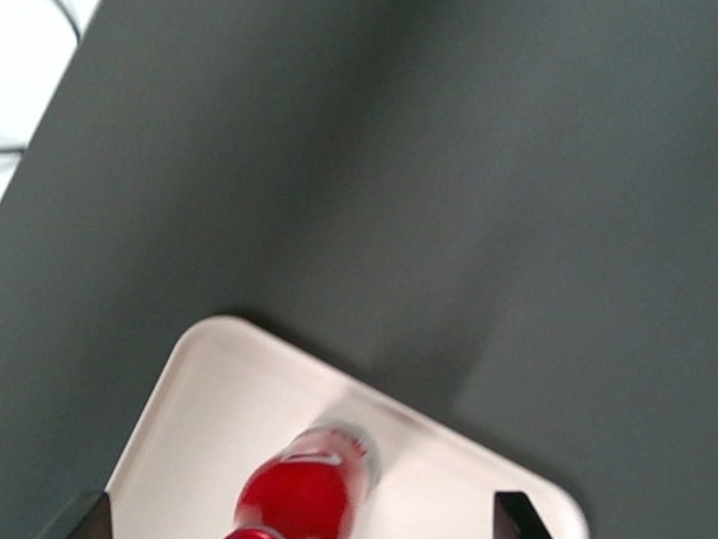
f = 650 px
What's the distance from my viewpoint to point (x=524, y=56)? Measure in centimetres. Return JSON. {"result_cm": 39.2}
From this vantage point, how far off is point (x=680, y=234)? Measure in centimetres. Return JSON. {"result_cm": 37.4}
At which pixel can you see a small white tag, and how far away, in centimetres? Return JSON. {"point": null, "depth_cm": null}
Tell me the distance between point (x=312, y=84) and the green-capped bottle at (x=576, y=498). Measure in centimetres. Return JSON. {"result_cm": null}
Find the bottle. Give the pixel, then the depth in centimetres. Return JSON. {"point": [294, 524], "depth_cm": 24.4}
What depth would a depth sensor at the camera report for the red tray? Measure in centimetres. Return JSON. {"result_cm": null}
